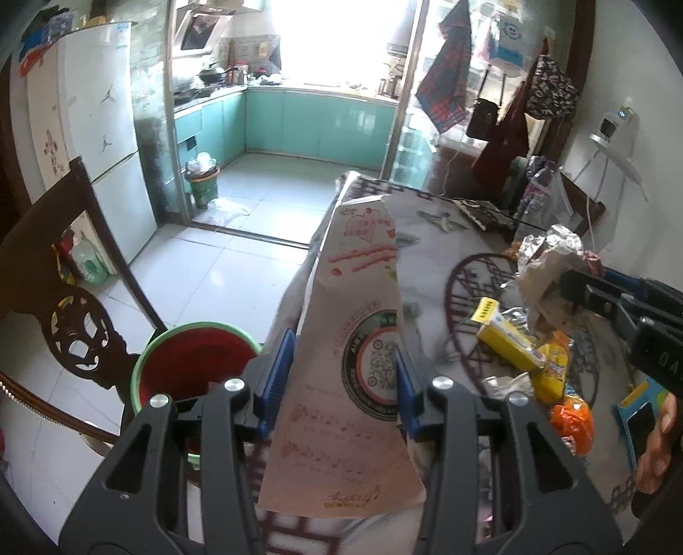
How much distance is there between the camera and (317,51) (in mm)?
2106

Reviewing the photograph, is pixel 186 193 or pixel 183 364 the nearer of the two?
pixel 183 364

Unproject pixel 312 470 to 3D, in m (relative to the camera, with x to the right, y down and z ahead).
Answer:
(-0.010, 0.070, 0.071)

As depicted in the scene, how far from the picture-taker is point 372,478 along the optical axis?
71mm

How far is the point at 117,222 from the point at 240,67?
226.3 centimetres

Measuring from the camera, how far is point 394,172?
1.186 meters

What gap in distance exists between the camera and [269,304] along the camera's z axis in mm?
1250

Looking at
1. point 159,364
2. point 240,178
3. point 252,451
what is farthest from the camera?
point 240,178

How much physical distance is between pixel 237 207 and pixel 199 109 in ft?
2.758

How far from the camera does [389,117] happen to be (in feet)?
7.014

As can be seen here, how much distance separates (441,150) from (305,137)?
1750 mm

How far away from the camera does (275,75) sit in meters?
2.167

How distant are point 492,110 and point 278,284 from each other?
1.316 meters

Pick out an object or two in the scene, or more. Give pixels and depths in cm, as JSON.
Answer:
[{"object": "pink paper carton", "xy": [354, 342], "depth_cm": 9.9}, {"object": "red-lined bin", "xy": [192, 363], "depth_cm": 43.3}]

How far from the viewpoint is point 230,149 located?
2.252 meters

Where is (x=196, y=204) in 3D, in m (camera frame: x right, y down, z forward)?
(-1.064, -0.467, 1.700)

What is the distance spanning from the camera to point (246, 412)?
6.7 cm

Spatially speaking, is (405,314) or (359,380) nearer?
(359,380)
